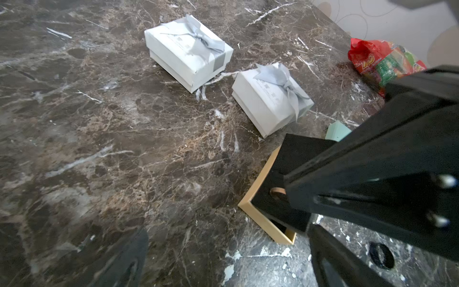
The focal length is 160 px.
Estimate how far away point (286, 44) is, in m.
0.33
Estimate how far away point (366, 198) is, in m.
0.10
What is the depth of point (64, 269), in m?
0.10
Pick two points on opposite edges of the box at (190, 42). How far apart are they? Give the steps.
Real size ≈ 7.3 cm
Edges: (166, 70), (205, 26)
Size in the image = √((205 − 166)² + (70 − 26)²) = 59 px
